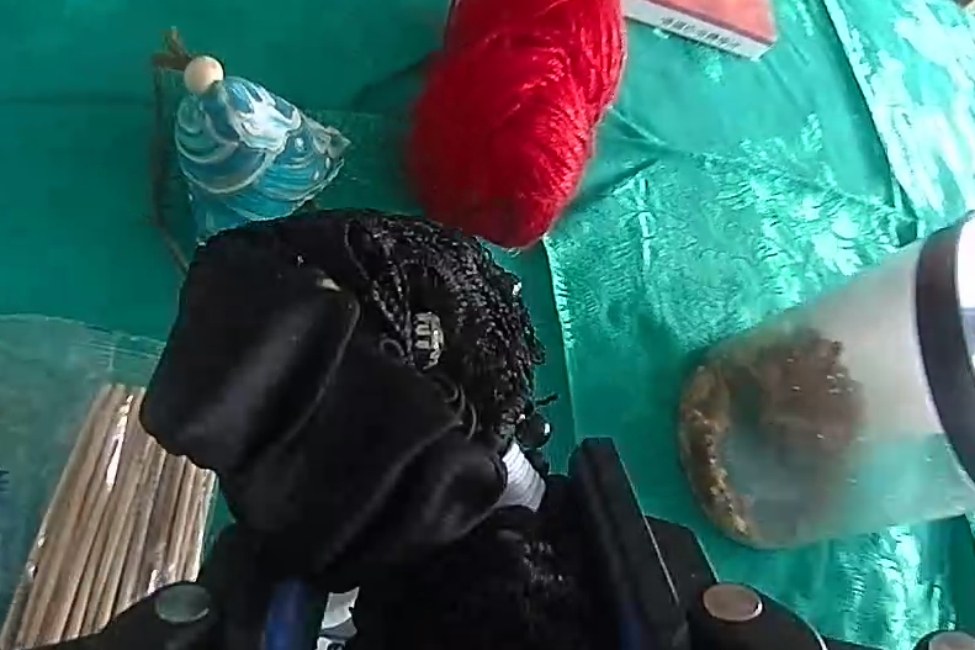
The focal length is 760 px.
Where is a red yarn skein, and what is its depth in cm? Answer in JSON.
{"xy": [524, 91], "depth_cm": 21.4}
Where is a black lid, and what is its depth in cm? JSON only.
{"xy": [950, 364], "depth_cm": 16.2}
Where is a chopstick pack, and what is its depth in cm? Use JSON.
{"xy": [86, 480], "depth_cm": 15.8}
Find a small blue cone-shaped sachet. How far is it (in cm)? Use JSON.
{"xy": [247, 153], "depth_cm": 19.5}
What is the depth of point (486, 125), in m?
0.216
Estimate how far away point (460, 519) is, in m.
0.094
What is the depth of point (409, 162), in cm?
24.1
